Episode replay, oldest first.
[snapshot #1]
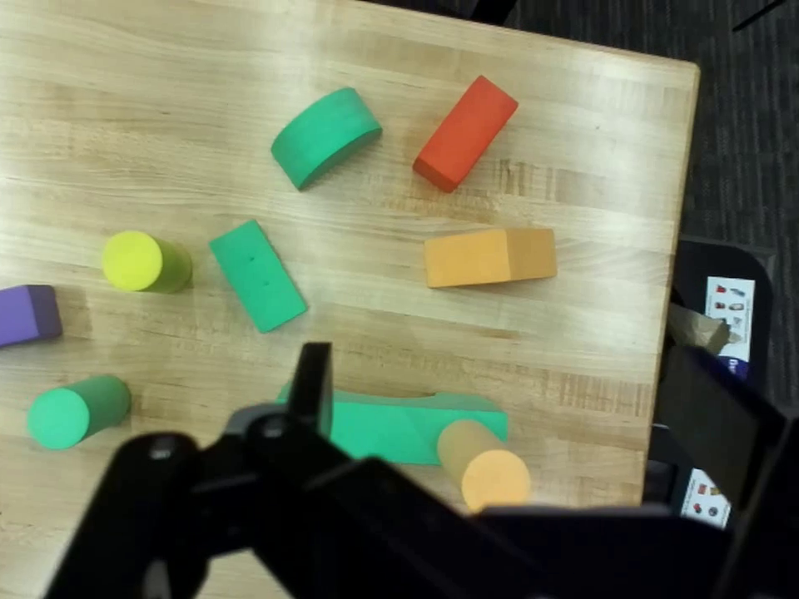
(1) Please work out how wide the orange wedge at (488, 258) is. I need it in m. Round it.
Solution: 0.04
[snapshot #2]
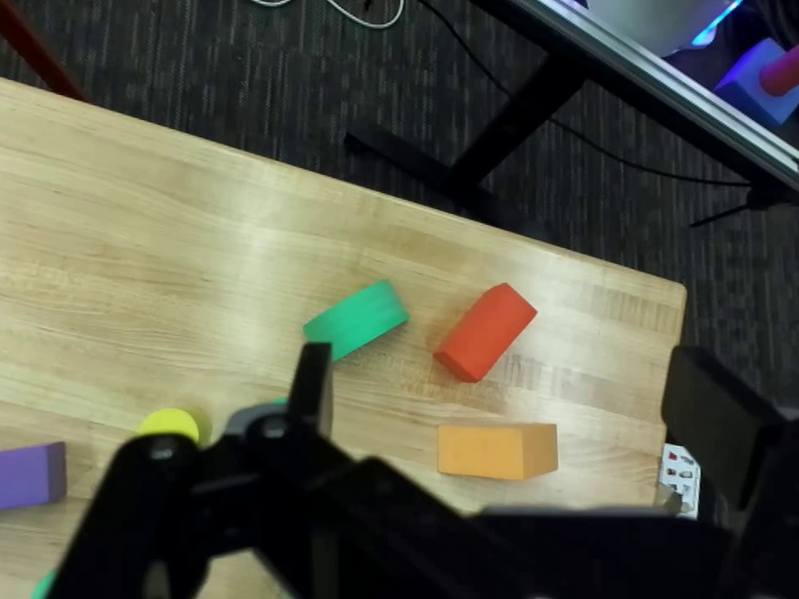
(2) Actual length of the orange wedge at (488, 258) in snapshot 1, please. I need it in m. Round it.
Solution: 0.10
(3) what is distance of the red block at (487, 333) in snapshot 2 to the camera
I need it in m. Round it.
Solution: 0.47
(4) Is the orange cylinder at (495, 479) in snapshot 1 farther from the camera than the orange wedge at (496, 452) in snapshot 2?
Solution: no
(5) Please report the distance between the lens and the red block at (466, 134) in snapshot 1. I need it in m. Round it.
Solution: 0.43
